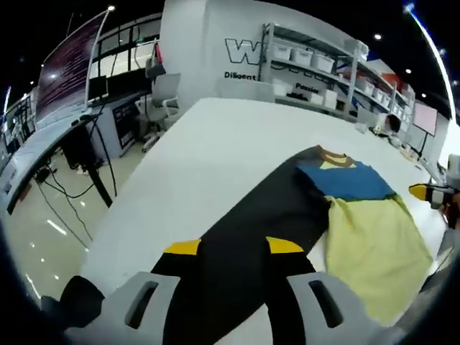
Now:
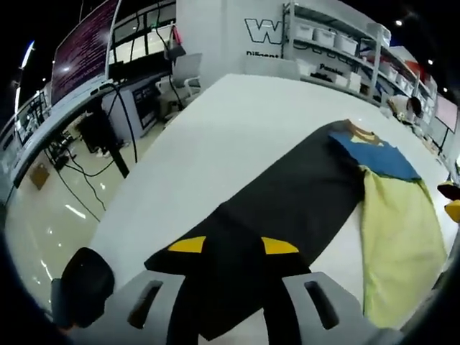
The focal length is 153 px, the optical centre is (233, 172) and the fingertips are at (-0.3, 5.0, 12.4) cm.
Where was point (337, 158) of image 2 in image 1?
[303, 190]
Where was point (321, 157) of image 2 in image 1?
[288, 189]
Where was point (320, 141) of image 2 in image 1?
[288, 173]
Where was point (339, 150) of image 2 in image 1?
[305, 182]
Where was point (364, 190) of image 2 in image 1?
[328, 221]
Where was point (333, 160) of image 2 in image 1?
[299, 193]
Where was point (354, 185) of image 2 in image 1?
[317, 216]
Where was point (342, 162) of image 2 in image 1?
[308, 195]
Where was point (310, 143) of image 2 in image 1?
[278, 175]
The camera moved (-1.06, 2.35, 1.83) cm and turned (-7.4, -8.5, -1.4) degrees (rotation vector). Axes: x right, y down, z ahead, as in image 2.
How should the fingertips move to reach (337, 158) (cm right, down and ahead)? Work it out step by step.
Match in image 1: (303, 190)
Lens distortion: too large to triangulate
Depth ≈ 19.9 cm
Right of the camera ≈ 16.4 cm
Down from the camera ≈ -2.1 cm
From the fingertips = (right, down, depth) - fingertips = (16.4, -2.1, 19.9) - (-0.3, 5.0, 12.4) = (16.7, -7.1, 7.5) cm
Would the fingertips close on that exact spot? no
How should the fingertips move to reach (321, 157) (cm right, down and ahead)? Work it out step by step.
Match in image 1: (288, 189)
Lens distortion: too large to triangulate
Depth ≈ 20.5 cm
Right of the camera ≈ 13.5 cm
Down from the camera ≈ -2.3 cm
From the fingertips = (right, down, depth) - fingertips = (13.5, -2.3, 20.5) - (-0.3, 5.0, 12.4) = (13.8, -7.3, 8.1) cm
Would the fingertips close on that exact spot? no
